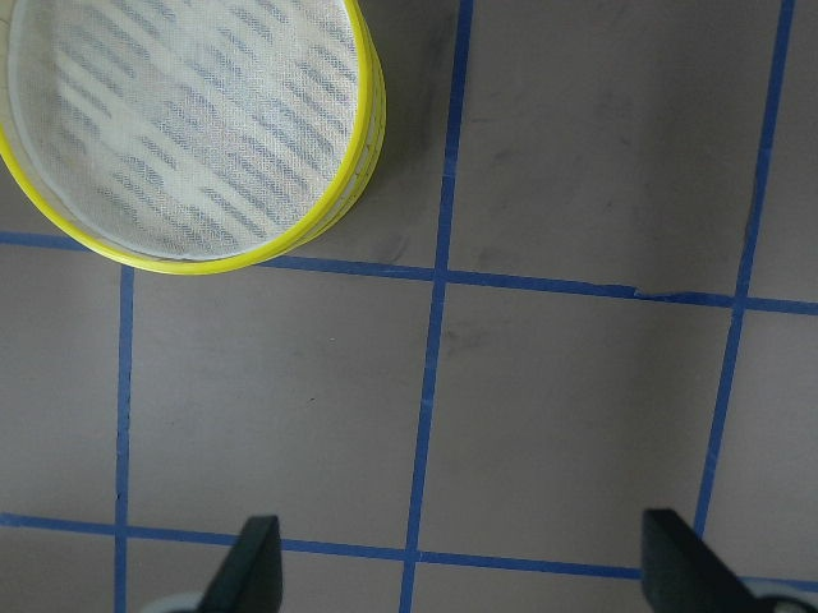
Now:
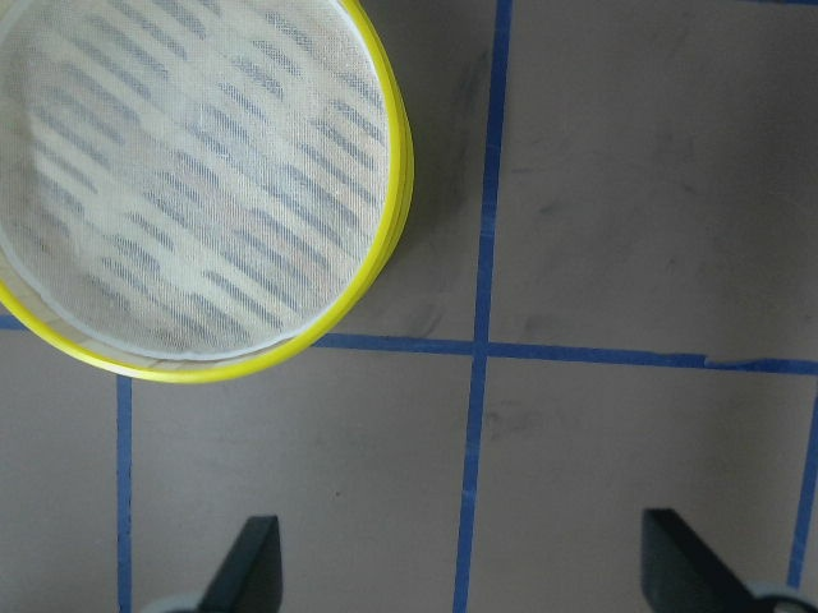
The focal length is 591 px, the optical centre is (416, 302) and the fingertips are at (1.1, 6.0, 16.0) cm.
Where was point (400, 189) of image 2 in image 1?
[366, 122]
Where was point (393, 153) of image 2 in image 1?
[361, 89]
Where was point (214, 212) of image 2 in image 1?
[210, 137]
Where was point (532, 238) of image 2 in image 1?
[488, 180]
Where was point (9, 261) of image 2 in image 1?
[36, 170]
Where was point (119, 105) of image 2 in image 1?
[132, 43]
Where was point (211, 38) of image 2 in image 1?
out of view
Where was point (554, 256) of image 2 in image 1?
[506, 196]
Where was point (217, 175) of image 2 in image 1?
[215, 106]
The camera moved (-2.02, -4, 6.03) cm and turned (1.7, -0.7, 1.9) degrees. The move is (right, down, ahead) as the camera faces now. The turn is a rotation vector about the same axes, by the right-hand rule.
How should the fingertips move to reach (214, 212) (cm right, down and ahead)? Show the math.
In image 1: (210, 137)
Lens distortion: small
Corrected for the turn = (210, 137) rotated by (-1.7, 0.7, -1.9) degrees = (215, 163)
Shift in y = 163 − 212 = -49 px
Pixels from centre = 163 − 302 = -139 px
Depth = (focal length × move down − pixels from centre × move ahead) ÷ shift = (591 × (-4) − (-139) × 6.03) ÷ (-49) = (-2364 − (-838.17)) ÷ (-49) = -1525.83 ÷ (-49) = 31.1 cm
Right of the camera = (x − centre x) × depth ÷ focal length = (214 − 416) × 31.1 ÷ 591 = -10.6 cm
Down from the camera = (y − centre y) × depth ÷ focal length = (212 − 302) × 31.1 ÷ 591 = -4.7 cm
From the fingertips = (right, down, depth) − fingertips = (-10.6, -4.7, 31.1) − (1.1, 6.0, 16.0) = (-11.7, -10.7, 15.1) cm
Between the fingers? no
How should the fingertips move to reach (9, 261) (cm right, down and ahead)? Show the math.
In image 1: (36, 170)
Lens distortion: small
Corrected for the turn = (36, 170) rotated by (-1.7, 0.7, -1.9) degrees = (44, 202)
Shift in y = 202 − 261 = -59 px
Pixels from centre = 202 − 302 = -100 px
Depth = (focal length × move down − pixels from centre × move ahead) ÷ shift = (591 × (-4) − (-100) × 6.03) ÷ (-59) = (-2364 − (-603)) ÷ (-59) = -1761 ÷ (-59) = 29.8 cm
Right of the camera = (x − centre x) × depth ÷ focal length = (9 − 416) × 29.8 ÷ 591 = -20.5 cm
Down from the camera = (y − centre y) × depth ÷ focal length = (261 − 302) × 29.8 ÷ 591 = -2.1 cm
From the fingertips = (right, down, depth) − fingertips = (-20.5, -2.1, 29.8) − (1.1, 6.0, 16.0) = (-21.6, -8.1, 13.8) cm
Between the fingers? no
